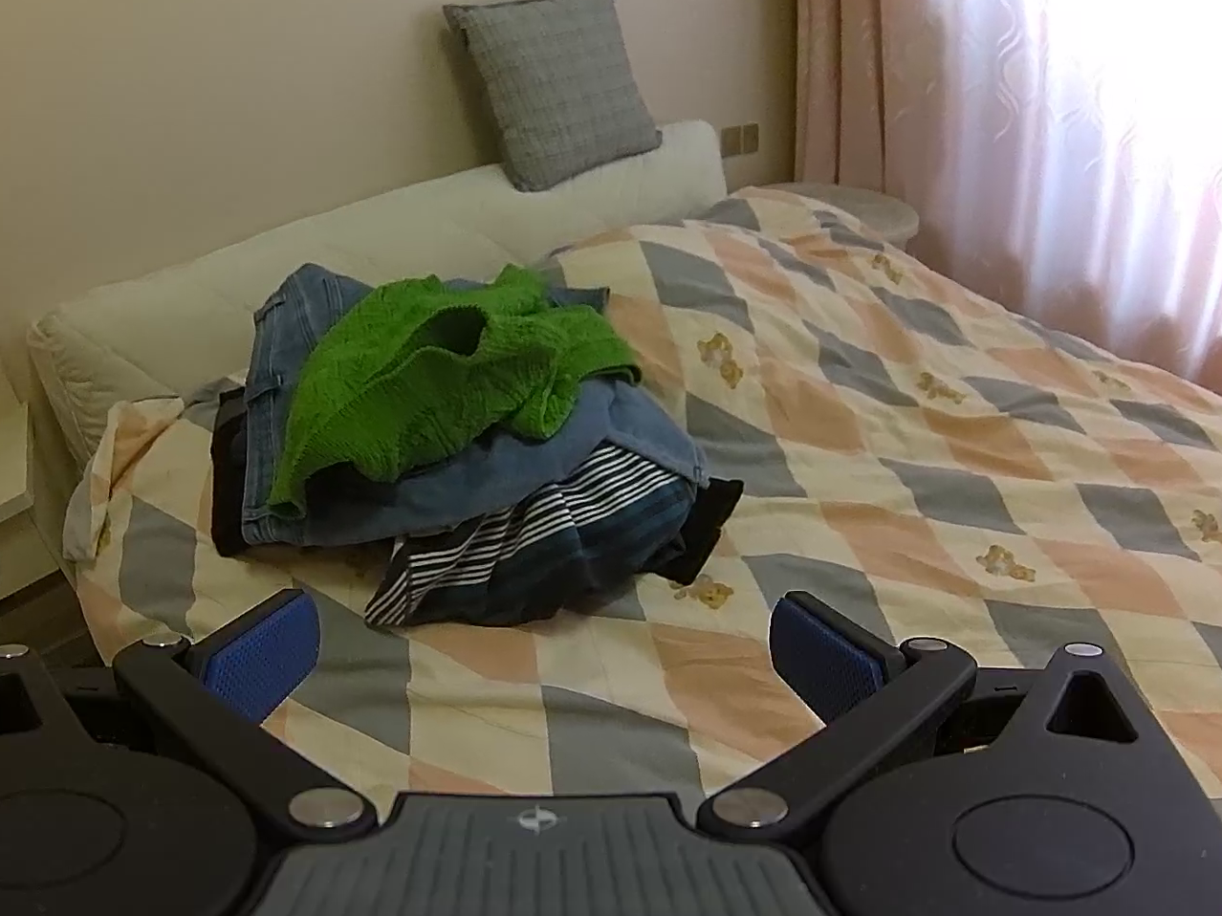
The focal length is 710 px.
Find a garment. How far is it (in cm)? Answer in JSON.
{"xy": [585, 533], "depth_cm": 67.2}
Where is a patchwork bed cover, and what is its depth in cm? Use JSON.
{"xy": [952, 468], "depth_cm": 80.4}
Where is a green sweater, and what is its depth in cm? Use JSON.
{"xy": [426, 364], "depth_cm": 57.1}
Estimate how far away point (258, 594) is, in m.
0.658
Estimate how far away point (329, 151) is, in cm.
118.1
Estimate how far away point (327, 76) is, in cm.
112.1
